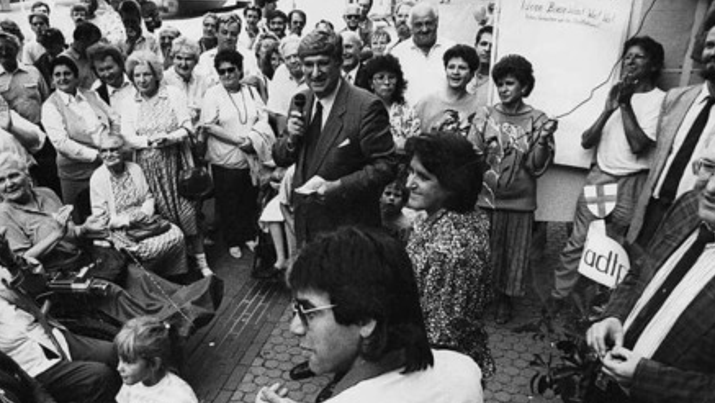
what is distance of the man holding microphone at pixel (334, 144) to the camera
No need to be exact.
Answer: 269 cm
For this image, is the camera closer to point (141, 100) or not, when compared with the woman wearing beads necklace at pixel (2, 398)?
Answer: no
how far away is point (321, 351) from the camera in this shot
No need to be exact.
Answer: 146 cm
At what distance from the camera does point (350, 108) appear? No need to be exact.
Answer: 265 cm
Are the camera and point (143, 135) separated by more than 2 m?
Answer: yes
